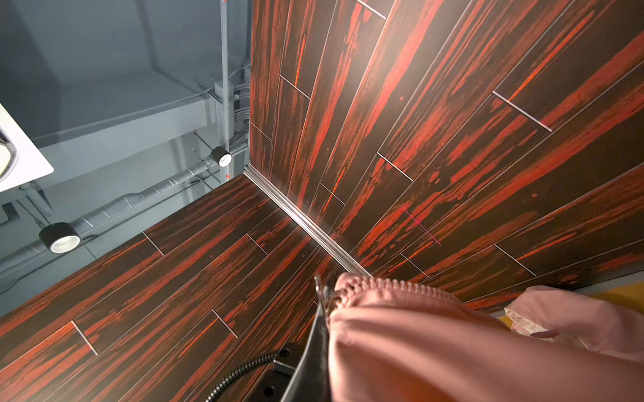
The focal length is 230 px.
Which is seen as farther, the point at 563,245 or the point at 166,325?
the point at 166,325

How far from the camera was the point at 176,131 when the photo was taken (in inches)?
90.12

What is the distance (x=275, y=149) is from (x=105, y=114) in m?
1.934

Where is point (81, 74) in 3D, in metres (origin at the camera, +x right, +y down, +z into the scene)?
(-1.948, -0.962, 1.888)

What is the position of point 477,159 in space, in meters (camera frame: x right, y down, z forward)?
(0.310, -0.078, 0.443)

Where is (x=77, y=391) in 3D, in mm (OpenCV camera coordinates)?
(-552, 402, 532)

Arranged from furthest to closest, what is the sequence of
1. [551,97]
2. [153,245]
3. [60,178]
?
[60,178]
[153,245]
[551,97]

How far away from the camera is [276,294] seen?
76.8 cm

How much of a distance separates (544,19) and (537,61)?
0.050 metres

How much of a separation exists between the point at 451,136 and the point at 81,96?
2.686 metres

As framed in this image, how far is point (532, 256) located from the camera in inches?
18.89

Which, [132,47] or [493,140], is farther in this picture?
[132,47]

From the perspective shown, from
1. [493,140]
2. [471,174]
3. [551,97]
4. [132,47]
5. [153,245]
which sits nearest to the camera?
[551,97]

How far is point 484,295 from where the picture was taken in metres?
0.606

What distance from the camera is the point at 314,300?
79.8 centimetres

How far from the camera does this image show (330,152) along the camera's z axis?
2.192 ft

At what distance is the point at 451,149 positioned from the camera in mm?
462

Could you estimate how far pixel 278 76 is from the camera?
2.071 ft

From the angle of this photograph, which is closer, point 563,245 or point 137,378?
point 563,245

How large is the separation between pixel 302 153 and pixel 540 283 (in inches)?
27.03

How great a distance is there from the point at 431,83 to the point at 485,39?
0.094 metres

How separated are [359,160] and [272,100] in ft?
1.045

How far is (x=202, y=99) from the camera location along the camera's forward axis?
2.321m
